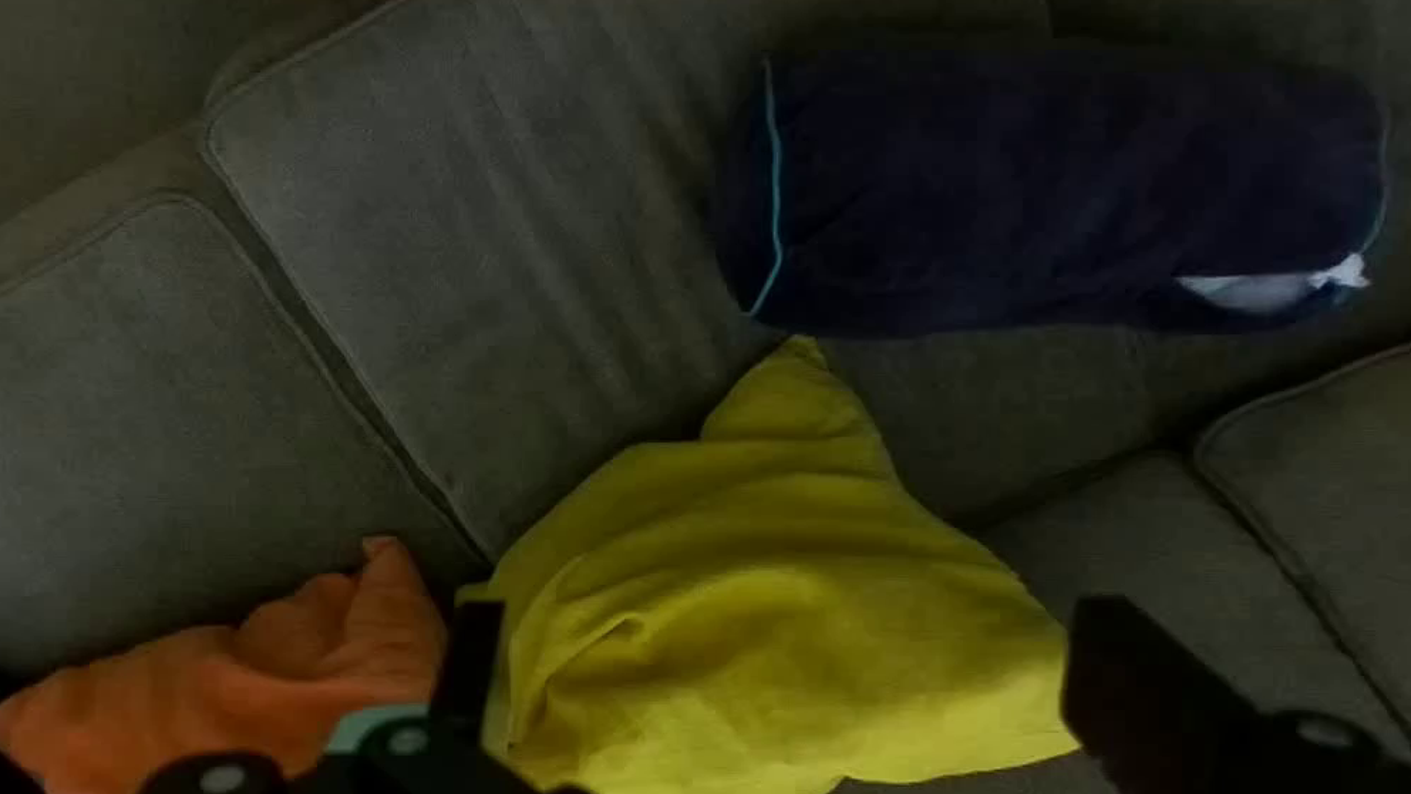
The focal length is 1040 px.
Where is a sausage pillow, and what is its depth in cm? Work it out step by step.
Pixel: (1046, 197)
Edges: (715, 175), (1382, 212)
Size in the image = sqrt((1382 - 715)^2 + (212 - 175)^2) = 668 px
Physical size: about 40.4 cm
Distance = focal length * physical size / size in the image = 1040 * 40.4 / 668 = 62.9 cm
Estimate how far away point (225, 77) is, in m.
0.740
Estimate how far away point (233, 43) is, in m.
1.121
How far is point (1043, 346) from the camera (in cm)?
81.9
